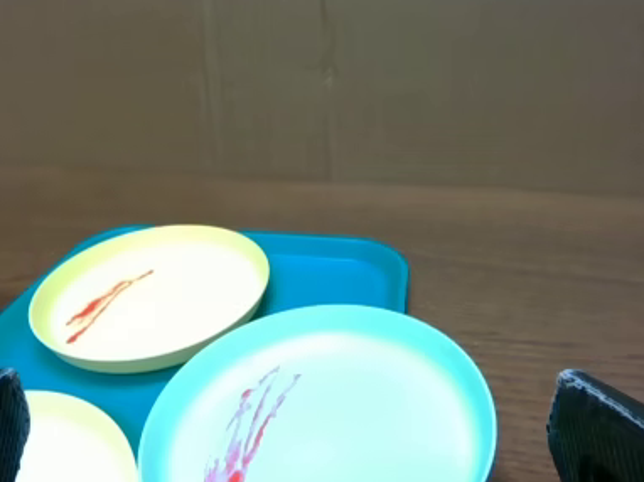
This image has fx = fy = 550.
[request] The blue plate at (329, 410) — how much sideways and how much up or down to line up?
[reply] Right 2.5 cm; down 17.9 cm.
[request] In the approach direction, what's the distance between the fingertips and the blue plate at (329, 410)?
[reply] 17.2 cm.
